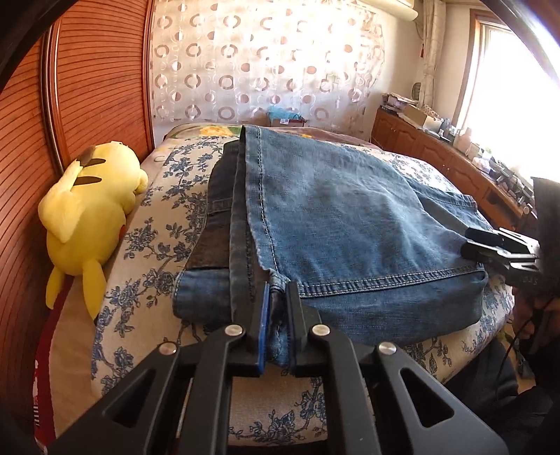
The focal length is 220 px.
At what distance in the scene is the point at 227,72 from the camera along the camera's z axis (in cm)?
149.8

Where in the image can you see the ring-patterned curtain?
(266, 63)

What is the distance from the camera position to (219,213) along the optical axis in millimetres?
207

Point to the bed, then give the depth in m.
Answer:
[147, 245], 0.186 m

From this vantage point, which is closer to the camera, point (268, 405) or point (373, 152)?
point (268, 405)

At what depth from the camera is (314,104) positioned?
1825mm

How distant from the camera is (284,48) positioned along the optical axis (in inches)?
55.38

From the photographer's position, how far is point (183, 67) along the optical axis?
136.9cm

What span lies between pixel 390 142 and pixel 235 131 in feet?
5.133

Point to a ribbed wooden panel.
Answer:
[88, 88]

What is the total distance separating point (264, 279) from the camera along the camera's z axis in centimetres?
12.9

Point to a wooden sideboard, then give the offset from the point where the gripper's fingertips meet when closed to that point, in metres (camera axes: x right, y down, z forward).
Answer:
(438, 154), offset (1.240, -0.644, 1.126)

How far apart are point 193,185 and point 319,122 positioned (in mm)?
2048

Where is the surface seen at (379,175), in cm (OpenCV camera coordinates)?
(13.5, -7.6, 25.8)

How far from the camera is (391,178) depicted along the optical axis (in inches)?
10.54

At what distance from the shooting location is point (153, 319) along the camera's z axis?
5.32 inches

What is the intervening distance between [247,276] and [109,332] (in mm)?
124

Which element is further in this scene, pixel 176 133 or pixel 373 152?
pixel 176 133

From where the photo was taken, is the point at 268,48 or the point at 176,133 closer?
the point at 176,133

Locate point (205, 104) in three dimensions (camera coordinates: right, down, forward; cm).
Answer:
(-68.7, -120.0, 167.3)

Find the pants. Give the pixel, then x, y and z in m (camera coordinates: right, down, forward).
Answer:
(350, 224), at (0.063, -0.007, 0.182)

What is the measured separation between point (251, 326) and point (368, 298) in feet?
0.298
